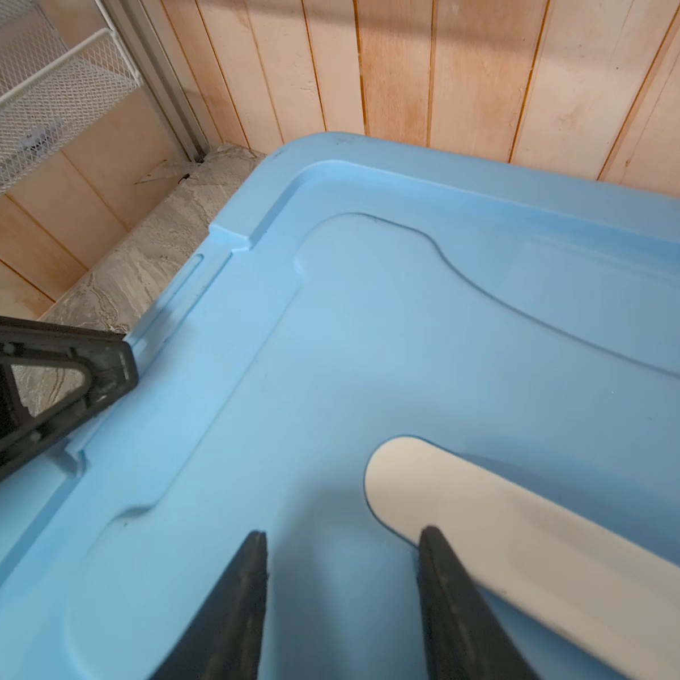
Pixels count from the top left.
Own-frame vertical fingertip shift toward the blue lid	Up
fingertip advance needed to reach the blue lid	30 millimetres
